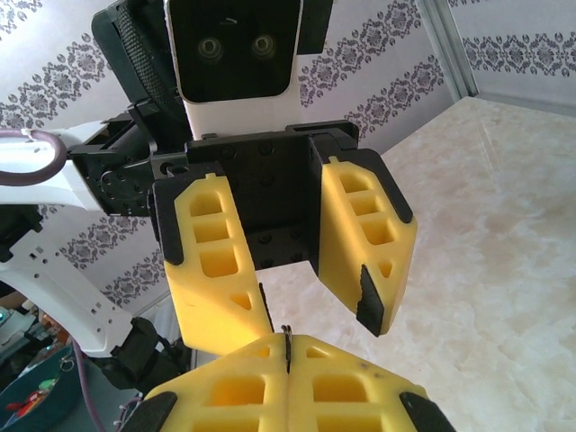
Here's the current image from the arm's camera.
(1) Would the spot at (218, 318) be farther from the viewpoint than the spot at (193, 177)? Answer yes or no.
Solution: no
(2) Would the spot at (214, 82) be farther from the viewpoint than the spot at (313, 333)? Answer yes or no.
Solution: no
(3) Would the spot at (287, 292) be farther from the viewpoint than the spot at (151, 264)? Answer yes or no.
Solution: no
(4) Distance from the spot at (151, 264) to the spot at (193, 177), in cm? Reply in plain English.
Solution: Approximately 76.8 cm.
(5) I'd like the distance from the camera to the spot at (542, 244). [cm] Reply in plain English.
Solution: About 39.8 cm.
